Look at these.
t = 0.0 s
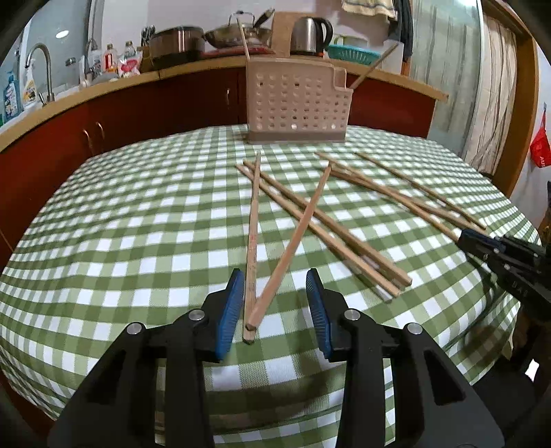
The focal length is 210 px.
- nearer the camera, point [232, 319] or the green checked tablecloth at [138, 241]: point [232, 319]
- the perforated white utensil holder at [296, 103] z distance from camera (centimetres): 30
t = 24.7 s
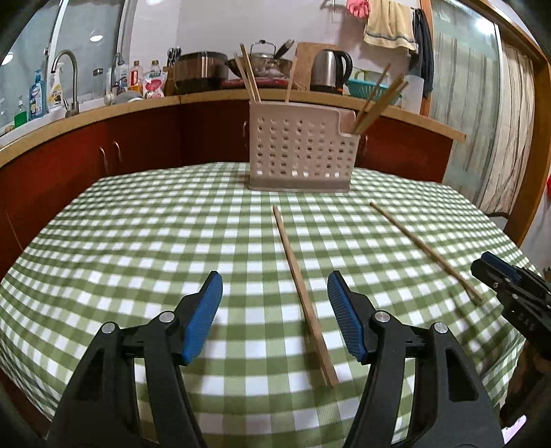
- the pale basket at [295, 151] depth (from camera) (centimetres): 31
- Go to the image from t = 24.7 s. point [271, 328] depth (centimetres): 15
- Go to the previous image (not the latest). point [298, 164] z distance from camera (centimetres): 28
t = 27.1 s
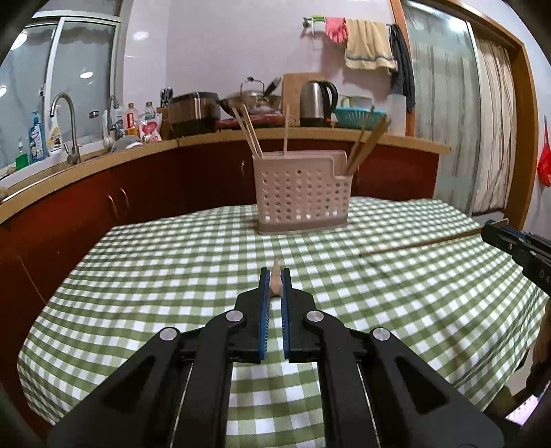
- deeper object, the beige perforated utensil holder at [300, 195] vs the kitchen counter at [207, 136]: kitchen counter
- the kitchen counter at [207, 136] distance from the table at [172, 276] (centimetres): 66
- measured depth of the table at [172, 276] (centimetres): 29
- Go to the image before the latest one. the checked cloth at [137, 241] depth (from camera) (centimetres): 22
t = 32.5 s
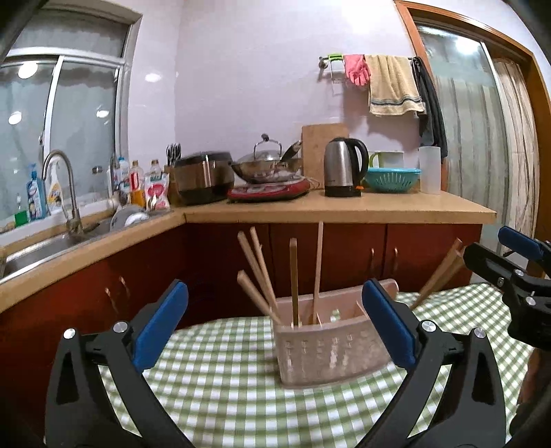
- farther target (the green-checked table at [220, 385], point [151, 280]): point [151, 280]
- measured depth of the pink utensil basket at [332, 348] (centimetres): 22
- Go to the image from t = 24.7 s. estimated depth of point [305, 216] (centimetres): 28
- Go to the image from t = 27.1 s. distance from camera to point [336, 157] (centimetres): 40
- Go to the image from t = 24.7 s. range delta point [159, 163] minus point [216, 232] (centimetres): 49
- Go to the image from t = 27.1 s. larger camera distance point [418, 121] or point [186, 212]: point [418, 121]
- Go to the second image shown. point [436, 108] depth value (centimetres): 98
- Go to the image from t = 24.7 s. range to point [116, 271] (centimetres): 17
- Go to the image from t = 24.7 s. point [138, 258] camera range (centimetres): 19
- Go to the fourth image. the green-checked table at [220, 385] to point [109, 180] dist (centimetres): 113
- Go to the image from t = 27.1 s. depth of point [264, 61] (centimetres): 104
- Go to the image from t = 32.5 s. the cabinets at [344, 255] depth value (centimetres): 61
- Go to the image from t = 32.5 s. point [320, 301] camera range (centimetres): 27
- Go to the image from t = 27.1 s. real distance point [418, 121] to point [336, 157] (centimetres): 130
